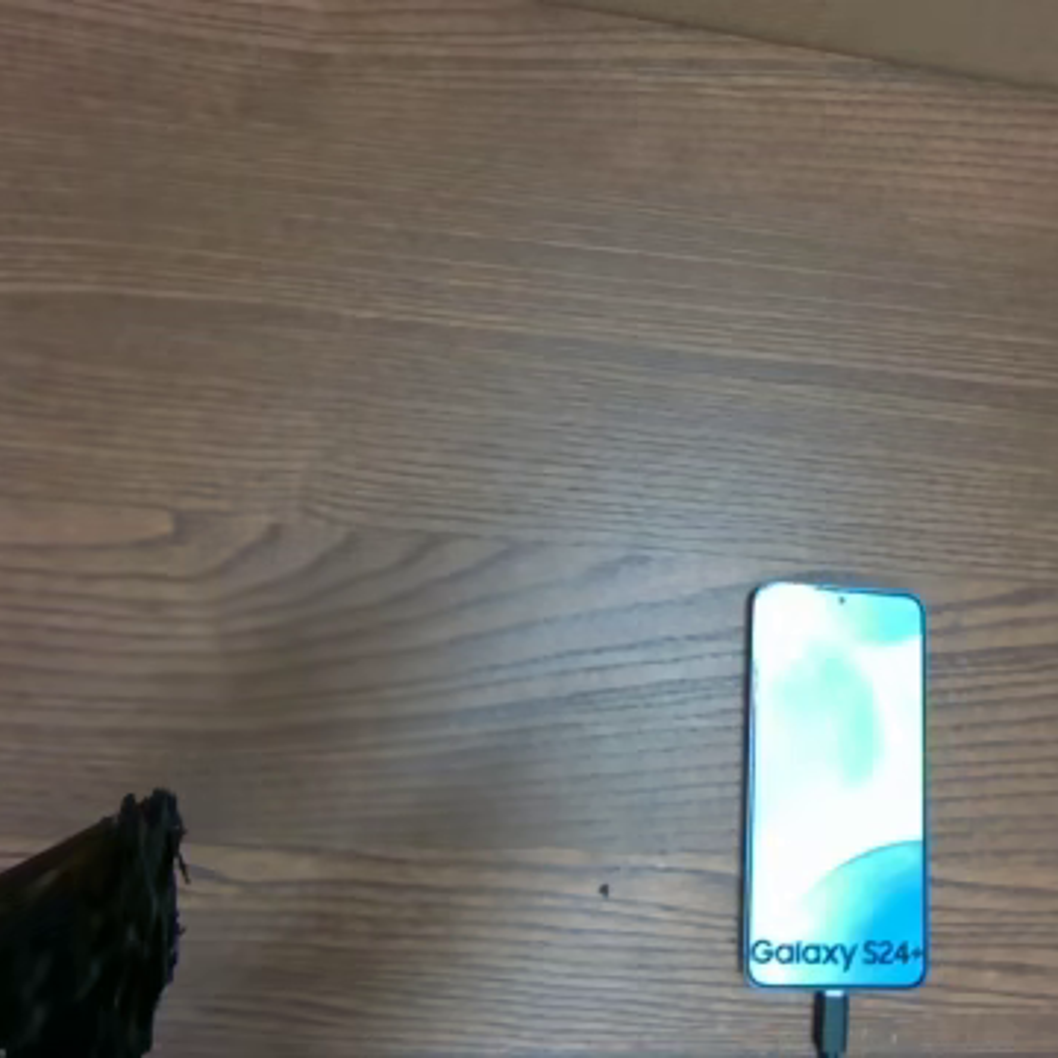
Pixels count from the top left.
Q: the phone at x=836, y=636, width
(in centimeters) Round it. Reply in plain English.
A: The phone at x=836, y=636 is approximately 7 centimeters in width.
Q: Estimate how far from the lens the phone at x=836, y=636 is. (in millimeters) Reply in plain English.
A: The estimated depth of the phone at x=836, y=636 from the camera is 394 millimeters.
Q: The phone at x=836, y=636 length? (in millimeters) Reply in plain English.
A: In the real world, the longest dimension of the phone at x=836, y=636 is about 155 millimeters.
